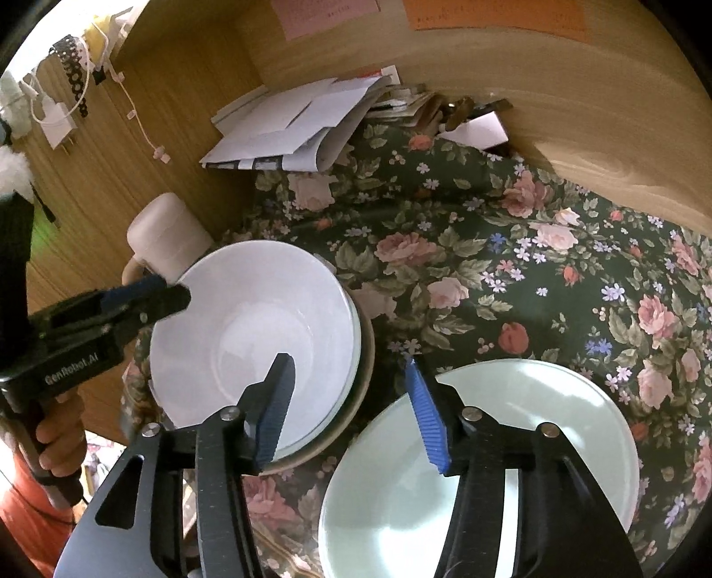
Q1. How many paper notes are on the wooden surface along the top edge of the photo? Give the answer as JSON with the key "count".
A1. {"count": 2}

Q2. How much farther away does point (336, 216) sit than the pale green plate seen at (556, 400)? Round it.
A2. 8 inches

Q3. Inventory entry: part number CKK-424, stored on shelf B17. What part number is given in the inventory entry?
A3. Part number CKK-424

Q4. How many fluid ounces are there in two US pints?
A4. 32 US fluid ounces

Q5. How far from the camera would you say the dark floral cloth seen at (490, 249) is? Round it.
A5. 9 inches

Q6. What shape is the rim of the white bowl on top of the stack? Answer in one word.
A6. Round

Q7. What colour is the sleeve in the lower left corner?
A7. The sleeve is orange-red.

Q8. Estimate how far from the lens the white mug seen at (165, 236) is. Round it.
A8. 9 inches

